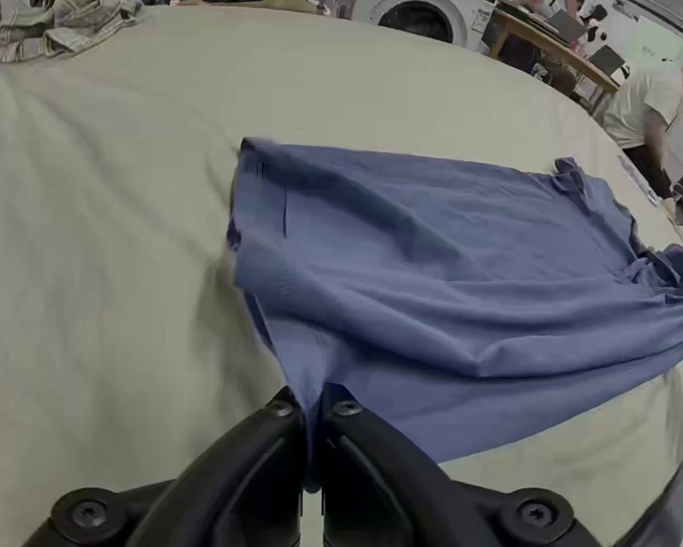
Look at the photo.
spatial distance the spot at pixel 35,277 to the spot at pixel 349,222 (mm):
236
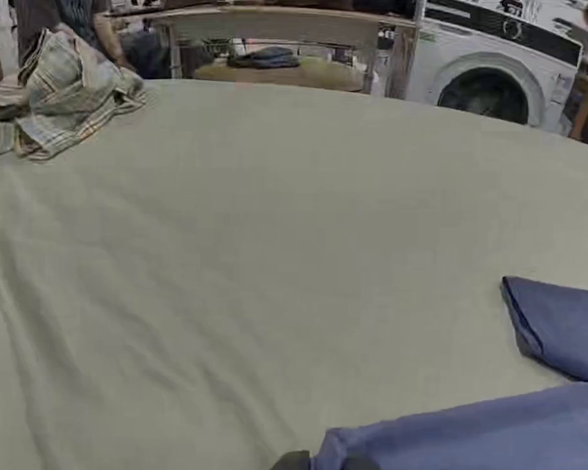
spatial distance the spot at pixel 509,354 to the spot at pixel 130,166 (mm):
450
